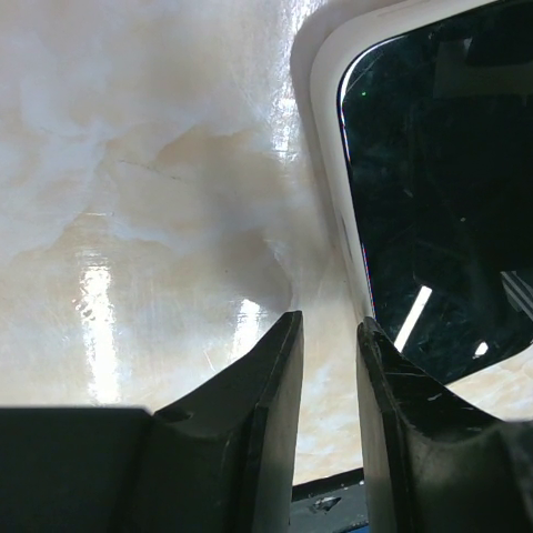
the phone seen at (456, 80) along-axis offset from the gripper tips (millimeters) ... 21
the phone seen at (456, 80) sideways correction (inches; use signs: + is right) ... 1.2
